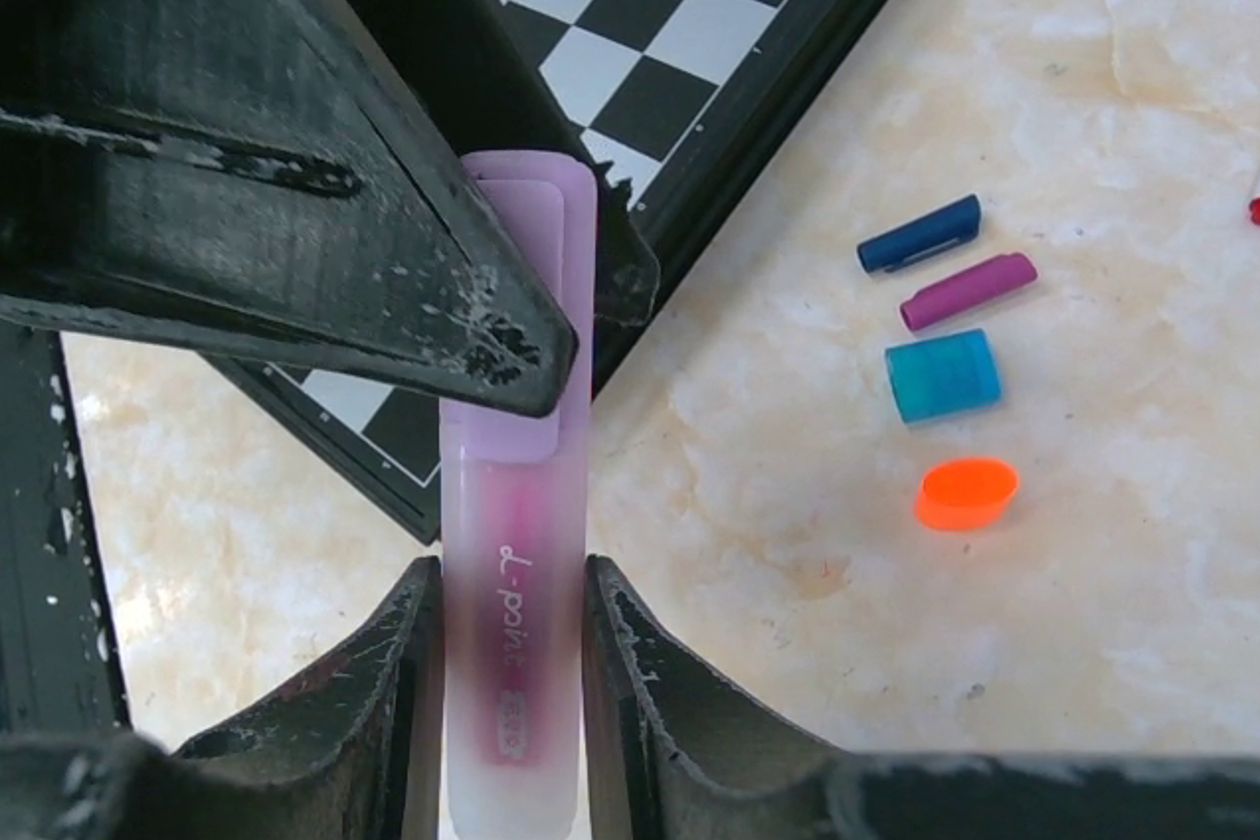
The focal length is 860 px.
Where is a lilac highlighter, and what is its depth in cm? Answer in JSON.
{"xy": [503, 674], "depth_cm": 13.7}
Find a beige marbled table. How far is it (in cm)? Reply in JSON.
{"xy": [1209, 635], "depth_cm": 24.5}
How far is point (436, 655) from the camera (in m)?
0.108
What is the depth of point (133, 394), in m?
0.411
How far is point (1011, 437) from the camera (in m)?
0.277
